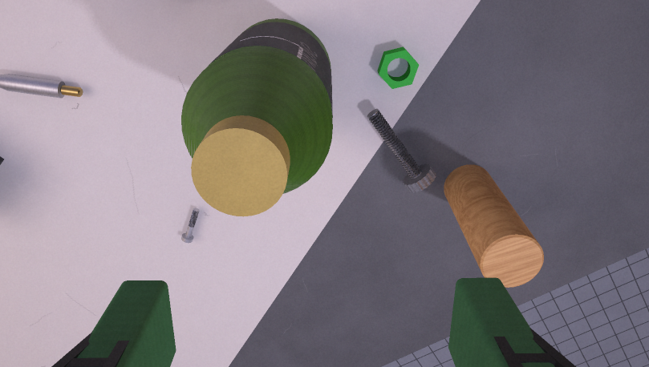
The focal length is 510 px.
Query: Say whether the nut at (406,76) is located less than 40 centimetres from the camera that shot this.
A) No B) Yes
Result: B
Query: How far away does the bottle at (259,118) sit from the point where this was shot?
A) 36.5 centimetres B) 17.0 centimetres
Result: B
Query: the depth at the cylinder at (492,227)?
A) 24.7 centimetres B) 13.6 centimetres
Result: A
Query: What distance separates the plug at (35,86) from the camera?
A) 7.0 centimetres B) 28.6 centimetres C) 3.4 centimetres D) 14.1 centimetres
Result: B
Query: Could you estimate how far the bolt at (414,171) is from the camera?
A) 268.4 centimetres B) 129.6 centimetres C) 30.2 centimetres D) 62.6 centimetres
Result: C
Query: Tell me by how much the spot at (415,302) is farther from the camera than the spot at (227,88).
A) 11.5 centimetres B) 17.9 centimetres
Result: B
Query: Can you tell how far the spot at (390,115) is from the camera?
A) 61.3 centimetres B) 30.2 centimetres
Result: B
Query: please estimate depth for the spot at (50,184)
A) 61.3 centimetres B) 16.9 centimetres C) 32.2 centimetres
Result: C
